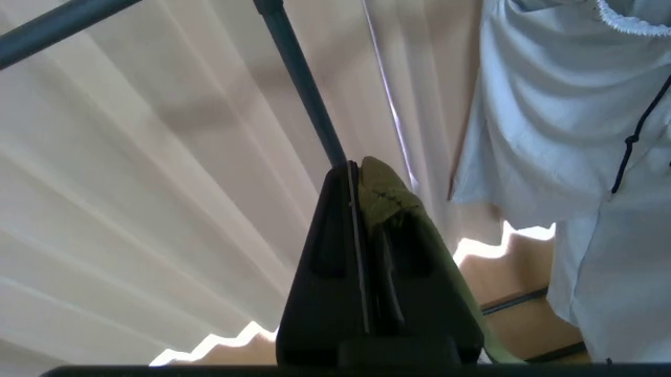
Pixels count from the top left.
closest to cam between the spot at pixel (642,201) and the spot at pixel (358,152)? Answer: the spot at pixel (642,201)
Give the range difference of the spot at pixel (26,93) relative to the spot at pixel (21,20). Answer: ~6.1 cm
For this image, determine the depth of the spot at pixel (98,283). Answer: ~74.2 cm
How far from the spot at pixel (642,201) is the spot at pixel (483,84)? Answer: ~24.4 cm
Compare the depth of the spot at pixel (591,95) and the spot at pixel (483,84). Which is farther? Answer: the spot at pixel (483,84)
